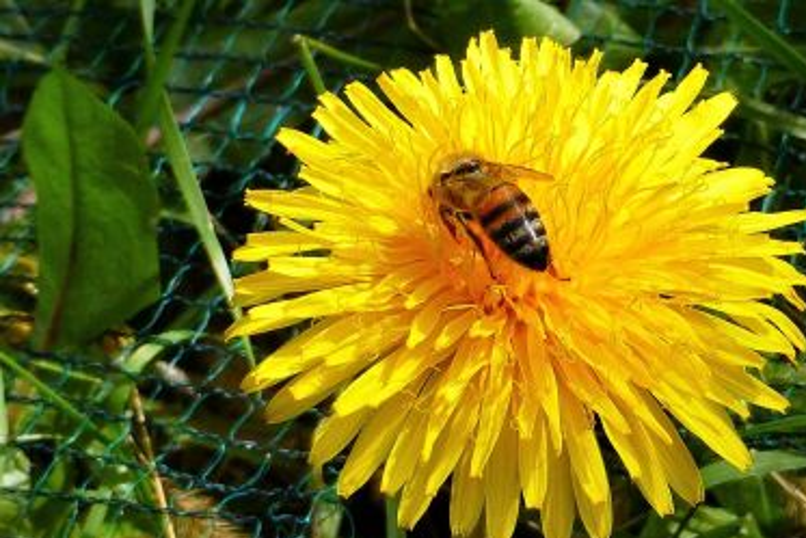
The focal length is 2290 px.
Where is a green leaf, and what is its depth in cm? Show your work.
Pixel: (87, 214)
Endpoints: (70, 74), (100, 333)
Span in the image = √((100 − 70)² + (333 − 74)²) = 261 px
True span ≈ 2.7 cm
Distance from the camera = focal length × true span / span in the image = 2290 × 2.7 / 261 = 23.7 cm
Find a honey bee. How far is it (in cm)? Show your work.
Pixel: (491, 208)
Endpoints: (441, 163), (552, 266)
Span in the image = √((552 − 441)² + (266 − 163)²) = 151 px
True span ≈ 1.2 cm
Distance from the camera = focal length × true span / span in the image = 2290 × 1.2 / 151 = 18.2 cm
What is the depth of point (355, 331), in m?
0.189
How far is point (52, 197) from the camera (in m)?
0.233
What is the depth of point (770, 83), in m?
0.266
